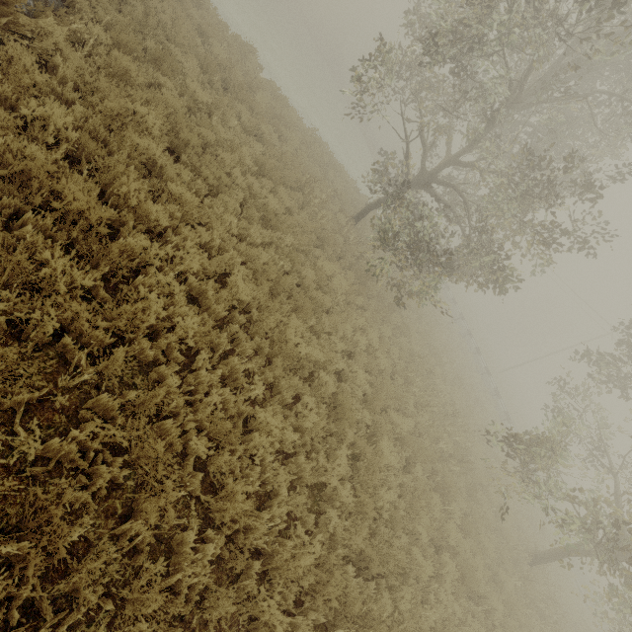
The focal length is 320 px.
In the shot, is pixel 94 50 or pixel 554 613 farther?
pixel 554 613

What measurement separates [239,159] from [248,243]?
10.3 ft

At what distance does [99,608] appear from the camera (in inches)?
114

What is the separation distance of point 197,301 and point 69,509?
339 cm

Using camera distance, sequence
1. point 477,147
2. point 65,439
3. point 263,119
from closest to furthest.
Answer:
point 65,439
point 263,119
point 477,147

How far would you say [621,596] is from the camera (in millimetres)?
7758

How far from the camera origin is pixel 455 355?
70.3 ft

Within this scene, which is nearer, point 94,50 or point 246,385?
point 246,385

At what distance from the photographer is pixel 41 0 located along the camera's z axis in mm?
5668

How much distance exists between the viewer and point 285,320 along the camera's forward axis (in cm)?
664

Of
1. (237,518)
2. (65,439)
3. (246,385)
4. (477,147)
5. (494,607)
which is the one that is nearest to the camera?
(65,439)

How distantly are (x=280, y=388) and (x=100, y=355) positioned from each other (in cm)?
310

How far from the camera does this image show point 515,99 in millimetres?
11148

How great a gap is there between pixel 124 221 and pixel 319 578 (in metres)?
6.17

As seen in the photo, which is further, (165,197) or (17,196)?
(165,197)

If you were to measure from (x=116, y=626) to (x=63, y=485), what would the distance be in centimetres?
138

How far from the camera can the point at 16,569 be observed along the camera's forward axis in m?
2.45

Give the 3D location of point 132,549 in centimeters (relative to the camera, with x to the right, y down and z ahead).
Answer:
(-191, 243, 329)

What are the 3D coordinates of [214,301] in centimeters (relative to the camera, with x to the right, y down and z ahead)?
(-183, -26, 573)

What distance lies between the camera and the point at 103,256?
166 inches
